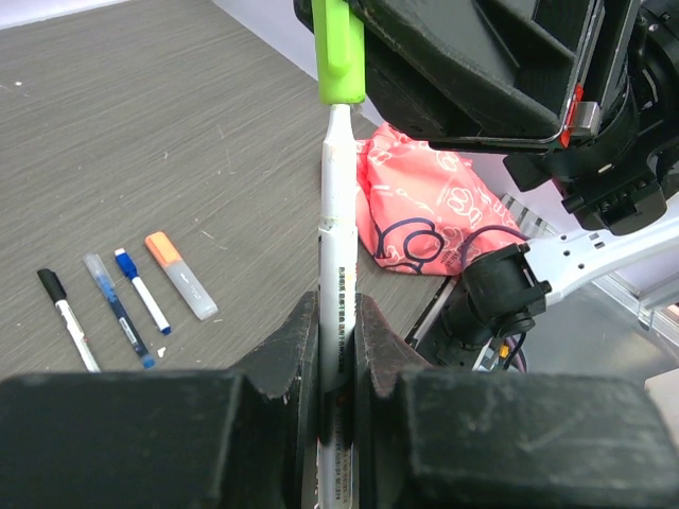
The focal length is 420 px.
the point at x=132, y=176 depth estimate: 51.8 centimeters.
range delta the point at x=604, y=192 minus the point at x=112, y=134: -30.6 centimeters.
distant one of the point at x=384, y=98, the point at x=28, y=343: The point at x=28, y=343.
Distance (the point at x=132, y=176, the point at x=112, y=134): 7.7 centimeters.
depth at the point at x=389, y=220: 53.7 centimeters.
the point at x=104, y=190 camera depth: 49.6 centimeters.
